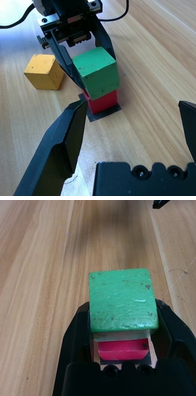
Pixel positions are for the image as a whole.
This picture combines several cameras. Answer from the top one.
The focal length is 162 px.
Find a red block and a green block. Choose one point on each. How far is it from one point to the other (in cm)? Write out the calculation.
Red block: at (102, 101), depth ≈ 21.9 cm
Green block: at (95, 72), depth ≈ 16.8 cm
Difference in the image plane ≈ 3.2 cm
Depth difference = 21.9 - 16.8 = 5.1 cm
Straight-line distance = √(difference in the image plane² + depth difference²) = √(3.2² + 5.1²) = 6.0 cm
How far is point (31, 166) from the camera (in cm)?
6.7
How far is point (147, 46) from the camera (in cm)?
31.9
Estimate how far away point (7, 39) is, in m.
0.34
